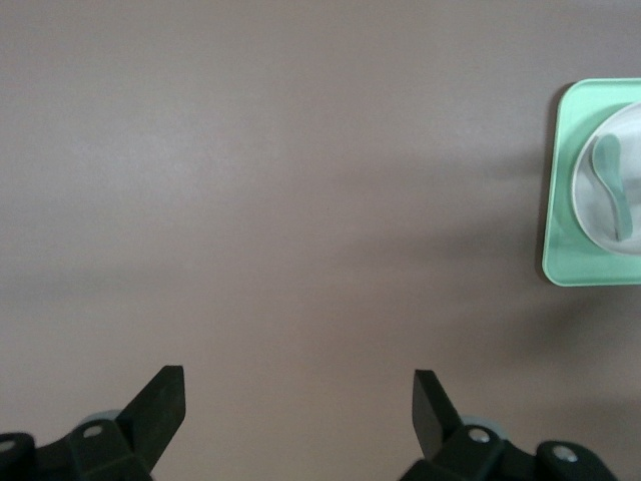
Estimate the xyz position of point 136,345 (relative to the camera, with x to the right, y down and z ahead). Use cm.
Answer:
(-25.8, 13.8, 53.2)

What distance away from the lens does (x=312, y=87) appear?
1.558 feet

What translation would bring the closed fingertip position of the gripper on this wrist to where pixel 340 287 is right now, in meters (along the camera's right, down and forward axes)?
(0.032, -0.005, 0.362)

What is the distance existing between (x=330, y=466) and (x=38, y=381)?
43.4 cm

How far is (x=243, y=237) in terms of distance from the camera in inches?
19.99

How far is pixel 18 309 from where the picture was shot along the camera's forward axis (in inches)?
20.31

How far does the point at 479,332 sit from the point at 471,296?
2.20 inches

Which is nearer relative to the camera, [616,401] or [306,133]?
[306,133]

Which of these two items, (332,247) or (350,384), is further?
(350,384)

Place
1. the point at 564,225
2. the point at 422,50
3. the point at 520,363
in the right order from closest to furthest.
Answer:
the point at 422,50 → the point at 564,225 → the point at 520,363

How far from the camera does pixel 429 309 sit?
53.7 cm

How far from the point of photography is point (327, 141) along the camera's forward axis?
1.602 ft

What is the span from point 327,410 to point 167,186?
38.0cm

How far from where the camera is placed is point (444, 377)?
558mm

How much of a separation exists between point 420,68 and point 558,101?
0.184 meters

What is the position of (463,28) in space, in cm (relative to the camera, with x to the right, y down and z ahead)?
(17.0, -26.3, 46.8)

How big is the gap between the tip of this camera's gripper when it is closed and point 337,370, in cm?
40.3

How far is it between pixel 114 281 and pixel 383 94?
42.4cm

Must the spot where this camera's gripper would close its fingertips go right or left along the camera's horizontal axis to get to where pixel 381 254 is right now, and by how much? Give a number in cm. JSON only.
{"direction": "right", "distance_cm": 8.7}

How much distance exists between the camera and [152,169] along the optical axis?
0.487 meters

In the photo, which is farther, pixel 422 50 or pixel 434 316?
pixel 434 316

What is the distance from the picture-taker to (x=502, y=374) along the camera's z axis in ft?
1.838

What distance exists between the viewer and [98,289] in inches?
20.26

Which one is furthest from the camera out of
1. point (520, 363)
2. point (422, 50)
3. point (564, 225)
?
point (520, 363)

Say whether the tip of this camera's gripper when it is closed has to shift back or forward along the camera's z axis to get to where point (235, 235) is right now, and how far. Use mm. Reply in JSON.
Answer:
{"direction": "forward", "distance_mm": 343}

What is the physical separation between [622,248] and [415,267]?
27.9cm

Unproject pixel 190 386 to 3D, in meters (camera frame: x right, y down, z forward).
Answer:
(-0.188, 0.200, 0.546)
